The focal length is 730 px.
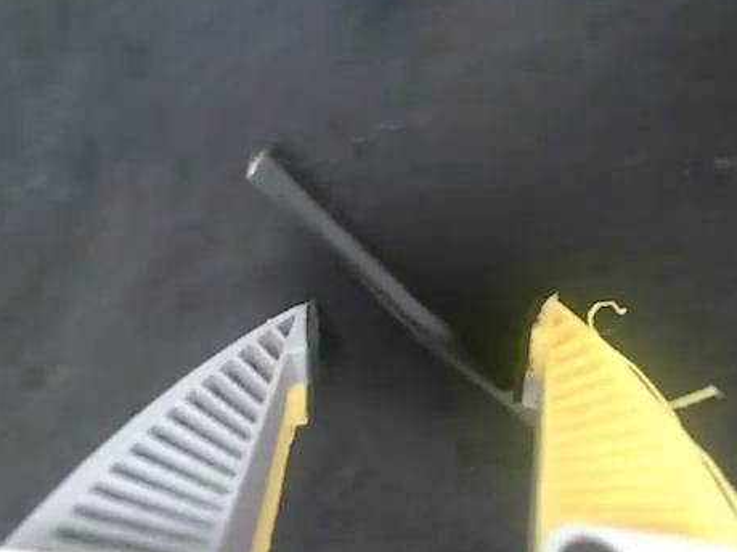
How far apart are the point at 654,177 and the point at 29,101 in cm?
8.8

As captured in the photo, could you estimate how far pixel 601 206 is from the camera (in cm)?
10.8

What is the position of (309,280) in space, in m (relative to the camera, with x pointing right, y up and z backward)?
(-0.009, -0.001, -0.112)

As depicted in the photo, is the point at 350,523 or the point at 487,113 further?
the point at 350,523

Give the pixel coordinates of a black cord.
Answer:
(349, 262)

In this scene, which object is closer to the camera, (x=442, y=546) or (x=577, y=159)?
(x=577, y=159)

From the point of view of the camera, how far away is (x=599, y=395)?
9.7 cm

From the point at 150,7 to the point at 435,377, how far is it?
0.230ft

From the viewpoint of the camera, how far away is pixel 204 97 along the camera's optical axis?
98mm

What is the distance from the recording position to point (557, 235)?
0.11 metres

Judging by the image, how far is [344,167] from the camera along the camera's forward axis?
10.4cm

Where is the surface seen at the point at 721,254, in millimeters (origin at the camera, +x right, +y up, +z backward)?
(55, 3, -112)

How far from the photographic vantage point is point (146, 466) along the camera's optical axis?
0.09 metres

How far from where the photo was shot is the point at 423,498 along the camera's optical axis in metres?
0.13

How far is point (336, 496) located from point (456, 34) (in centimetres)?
8.1

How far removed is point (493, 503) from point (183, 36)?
0.09 meters

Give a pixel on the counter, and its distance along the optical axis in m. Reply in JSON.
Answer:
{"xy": [665, 92], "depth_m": 0.101}

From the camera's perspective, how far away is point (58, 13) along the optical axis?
93 millimetres
